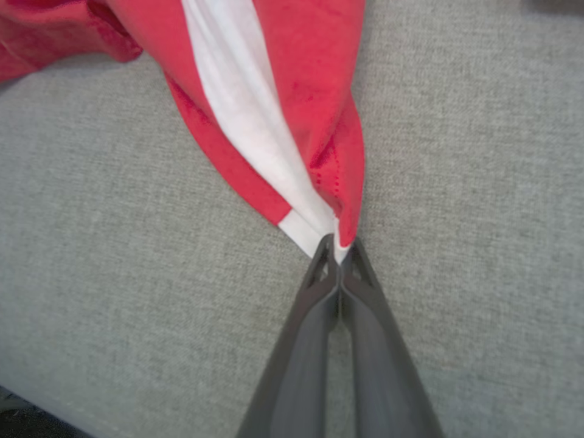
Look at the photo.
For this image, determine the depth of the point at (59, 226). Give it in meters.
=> Looks like 0.128 meters.
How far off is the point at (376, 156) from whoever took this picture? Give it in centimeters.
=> 9.0 centimeters from the camera.
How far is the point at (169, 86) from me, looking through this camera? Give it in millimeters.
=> Estimated at 121 millimeters.
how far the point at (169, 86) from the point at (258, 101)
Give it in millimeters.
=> Approximately 44 millimeters.
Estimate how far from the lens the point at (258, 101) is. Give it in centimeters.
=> Maybe 10.0 centimeters.
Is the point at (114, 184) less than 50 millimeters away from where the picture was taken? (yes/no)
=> no
